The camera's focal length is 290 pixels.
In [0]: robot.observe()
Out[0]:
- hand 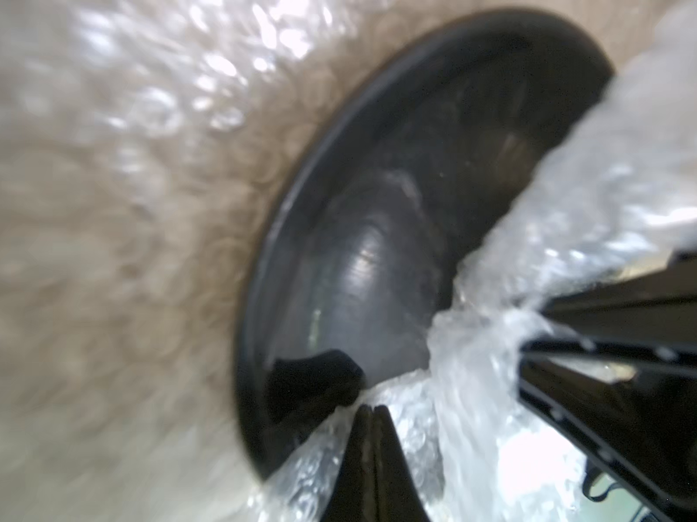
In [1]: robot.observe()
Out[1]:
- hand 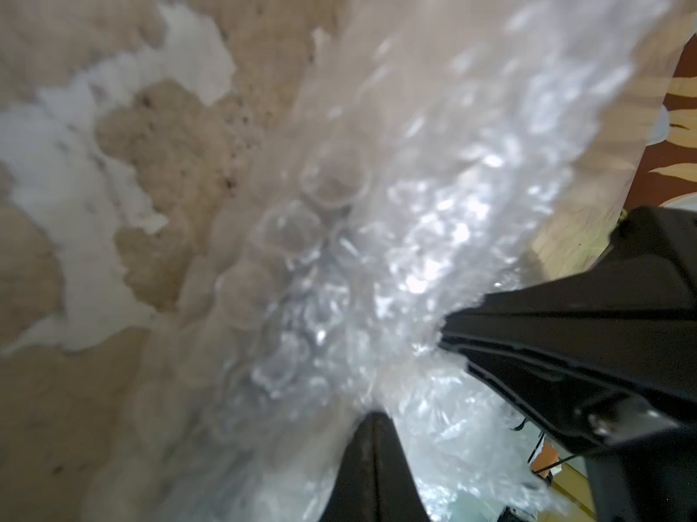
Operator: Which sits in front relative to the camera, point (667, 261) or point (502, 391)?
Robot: Point (667, 261)
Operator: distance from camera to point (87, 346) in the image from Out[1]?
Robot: 0.059m
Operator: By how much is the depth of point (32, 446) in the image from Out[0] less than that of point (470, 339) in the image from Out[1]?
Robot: 0.026m
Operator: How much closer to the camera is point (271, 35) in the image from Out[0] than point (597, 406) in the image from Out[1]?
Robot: 0.036m
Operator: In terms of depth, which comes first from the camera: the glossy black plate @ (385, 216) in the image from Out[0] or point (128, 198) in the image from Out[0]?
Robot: Point (128, 198) in the image from Out[0]
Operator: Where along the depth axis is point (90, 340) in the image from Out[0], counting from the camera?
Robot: 0.069m
